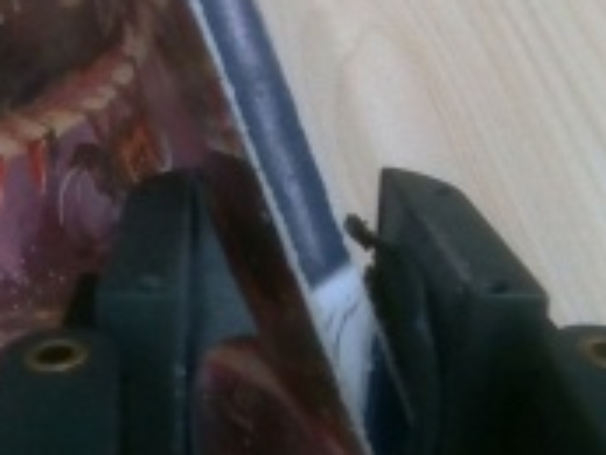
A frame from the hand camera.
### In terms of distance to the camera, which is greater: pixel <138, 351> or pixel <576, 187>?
pixel <576, 187>

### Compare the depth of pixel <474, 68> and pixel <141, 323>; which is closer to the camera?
pixel <141, 323>

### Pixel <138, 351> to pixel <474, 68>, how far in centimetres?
approximately 16.0 centimeters

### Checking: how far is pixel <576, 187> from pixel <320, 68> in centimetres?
approximately 7.2 centimeters

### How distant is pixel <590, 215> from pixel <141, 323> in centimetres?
approximately 15.5 centimeters

